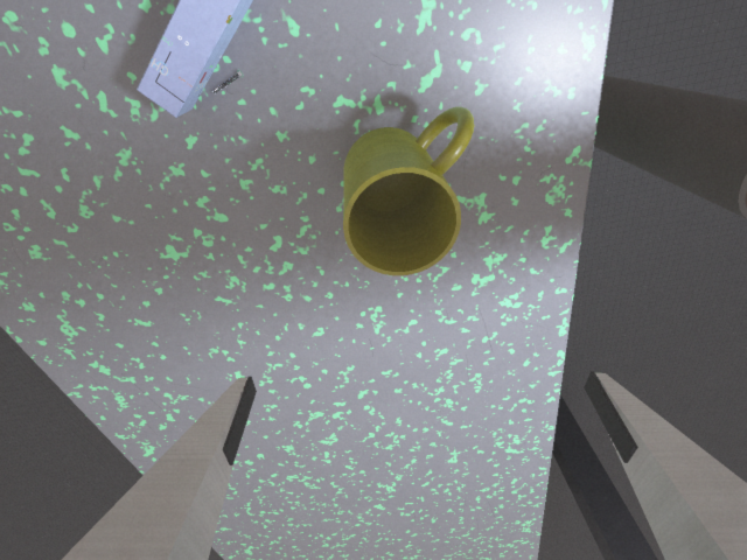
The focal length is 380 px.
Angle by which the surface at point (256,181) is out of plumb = 90 degrees
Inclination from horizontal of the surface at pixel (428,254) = 89 degrees
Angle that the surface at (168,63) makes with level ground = 0 degrees
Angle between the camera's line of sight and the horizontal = 56 degrees
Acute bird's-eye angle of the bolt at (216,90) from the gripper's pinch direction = 27 degrees
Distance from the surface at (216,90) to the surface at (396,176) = 145 millimeters
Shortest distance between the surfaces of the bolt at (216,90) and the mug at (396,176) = 89 millimeters
